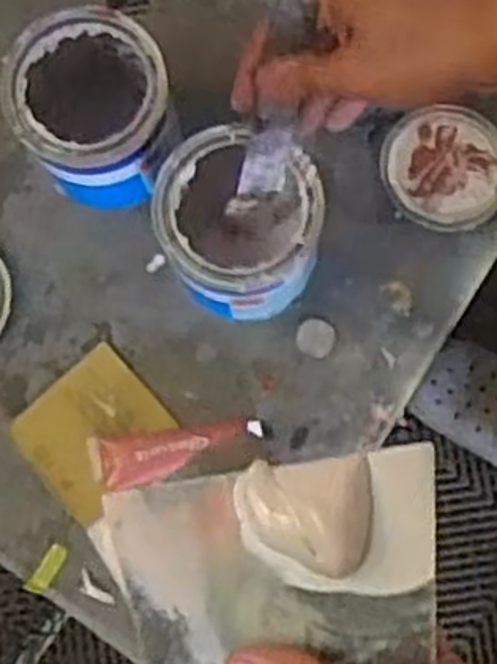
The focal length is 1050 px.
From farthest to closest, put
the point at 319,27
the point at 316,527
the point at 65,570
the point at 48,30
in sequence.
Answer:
the point at 65,570
the point at 48,30
the point at 319,27
the point at 316,527

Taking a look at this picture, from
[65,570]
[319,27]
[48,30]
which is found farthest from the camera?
[65,570]

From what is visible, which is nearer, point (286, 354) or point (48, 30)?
point (48, 30)

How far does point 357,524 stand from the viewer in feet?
1.446

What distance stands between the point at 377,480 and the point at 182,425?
31.8cm

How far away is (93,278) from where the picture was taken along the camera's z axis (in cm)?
77.5

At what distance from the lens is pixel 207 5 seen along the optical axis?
0.792 metres

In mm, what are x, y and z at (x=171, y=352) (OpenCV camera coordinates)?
(-55, 14, 761)

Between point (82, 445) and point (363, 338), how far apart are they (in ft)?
0.696

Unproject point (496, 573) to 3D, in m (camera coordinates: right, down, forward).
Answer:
(0.309, 0.298, 1.345)

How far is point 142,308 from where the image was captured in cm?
77.0

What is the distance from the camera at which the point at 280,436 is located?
2.480 ft

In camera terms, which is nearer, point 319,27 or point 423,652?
point 423,652

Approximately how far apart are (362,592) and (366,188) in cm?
42.0

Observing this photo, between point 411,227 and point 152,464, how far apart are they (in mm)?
250

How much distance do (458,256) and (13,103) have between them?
0.335 metres

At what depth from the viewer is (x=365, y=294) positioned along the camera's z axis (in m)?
0.763

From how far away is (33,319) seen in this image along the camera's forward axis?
76.3cm

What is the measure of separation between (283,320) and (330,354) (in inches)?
1.64

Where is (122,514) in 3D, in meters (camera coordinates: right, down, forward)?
(-0.056, 0.080, 0.477)

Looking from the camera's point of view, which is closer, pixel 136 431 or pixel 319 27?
pixel 319 27

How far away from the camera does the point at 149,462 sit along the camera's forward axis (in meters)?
0.734

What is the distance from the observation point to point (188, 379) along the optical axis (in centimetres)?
75.7
